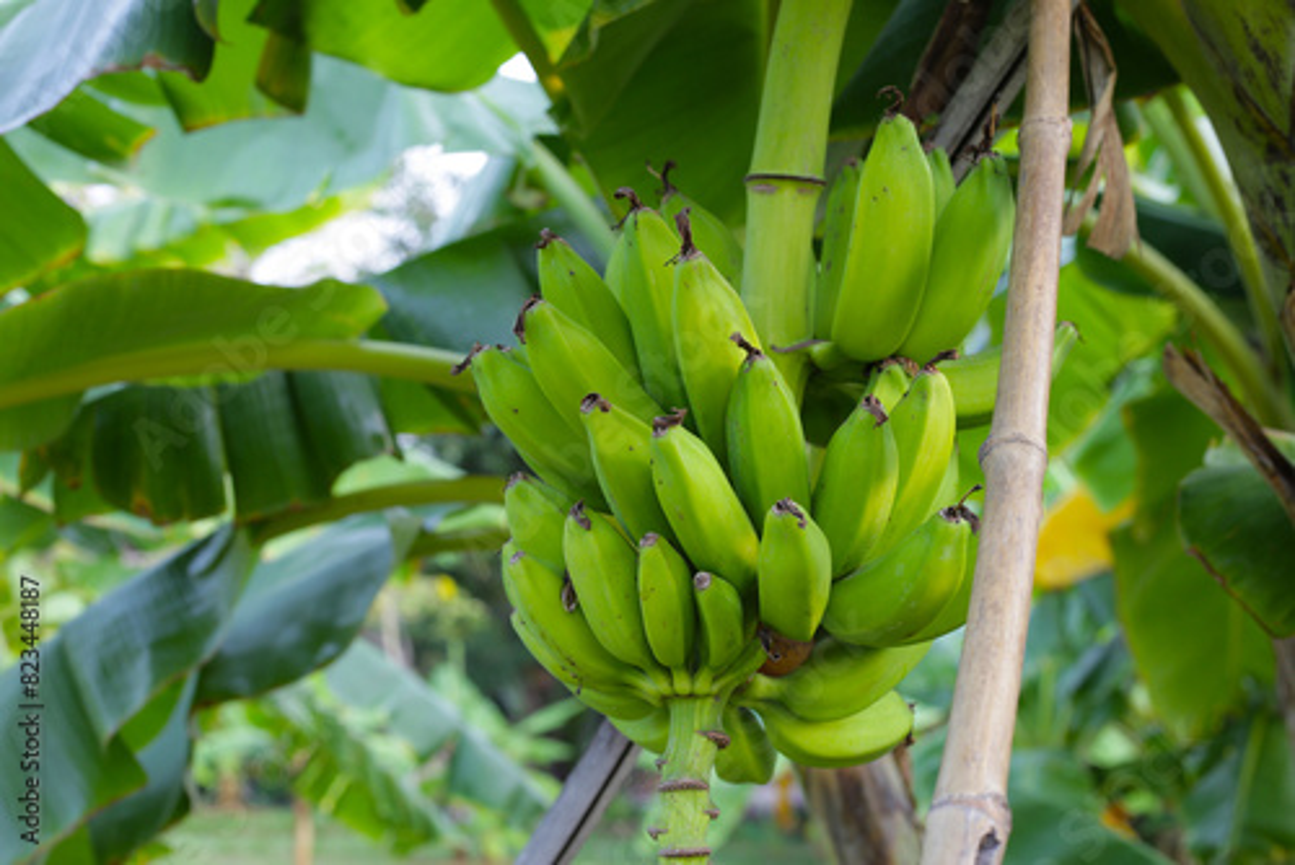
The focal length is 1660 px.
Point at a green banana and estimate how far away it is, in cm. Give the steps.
Location: (887, 247)
Edges: (868, 358), (905, 117)
Size in pixels = sqrt((905 - 868)**2 + (358 - 117)**2) = 244 px
True size ~ 13.3 cm
Depth = focal length * true size / size in pixels = 1660 * 13.3 / 244 = 90.5 cm
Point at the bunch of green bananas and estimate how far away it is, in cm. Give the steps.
Location: (734, 475)
Edges: (666, 822), (884, 123)
Size in pixels = sqrt((884 - 666)**2 + (822 - 123)**2) = 732 px
True size ~ 39.0 cm
Depth = focal length * true size / size in pixels = 1660 * 39.0 / 732 = 88.4 cm
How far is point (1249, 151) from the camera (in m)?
1.047
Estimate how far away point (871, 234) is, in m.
0.906
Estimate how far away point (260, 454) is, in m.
1.331
